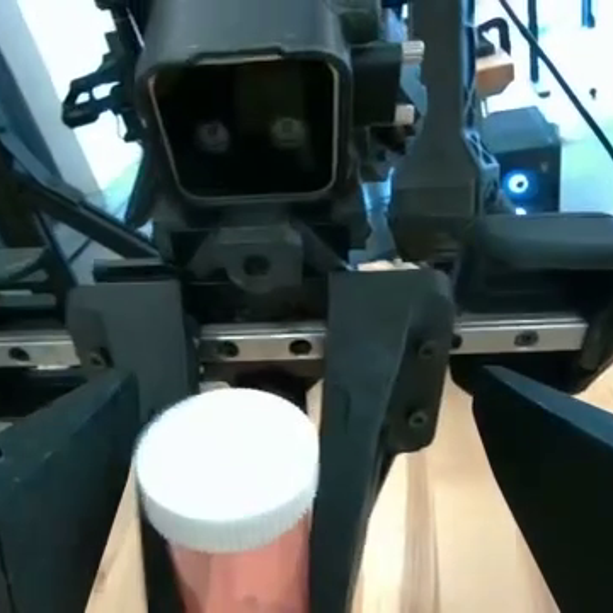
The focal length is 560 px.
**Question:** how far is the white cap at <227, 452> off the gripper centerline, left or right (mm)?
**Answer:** 16 mm left

